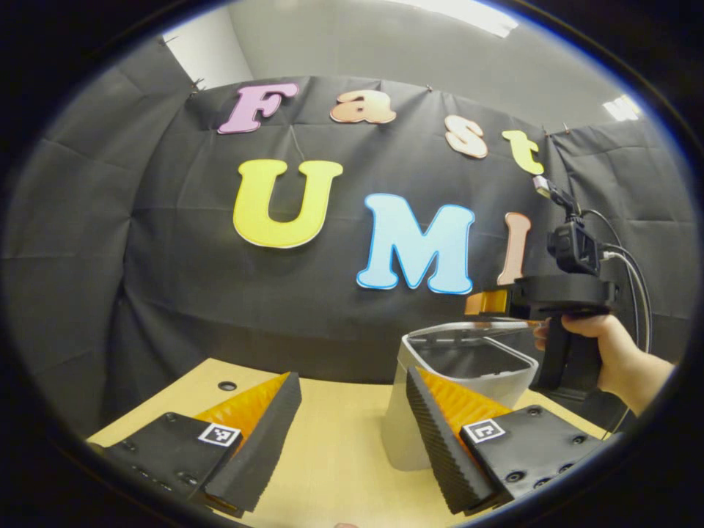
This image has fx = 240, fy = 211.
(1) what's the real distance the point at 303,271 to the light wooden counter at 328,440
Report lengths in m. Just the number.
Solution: 0.545
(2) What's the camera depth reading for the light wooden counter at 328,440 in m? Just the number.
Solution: 0.393
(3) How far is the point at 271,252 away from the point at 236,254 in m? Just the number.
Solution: 0.126
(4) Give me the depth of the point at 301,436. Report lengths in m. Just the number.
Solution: 0.394
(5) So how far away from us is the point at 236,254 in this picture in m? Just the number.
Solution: 0.699
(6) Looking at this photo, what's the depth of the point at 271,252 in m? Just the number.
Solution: 0.702
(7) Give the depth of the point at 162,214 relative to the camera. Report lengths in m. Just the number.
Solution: 0.694
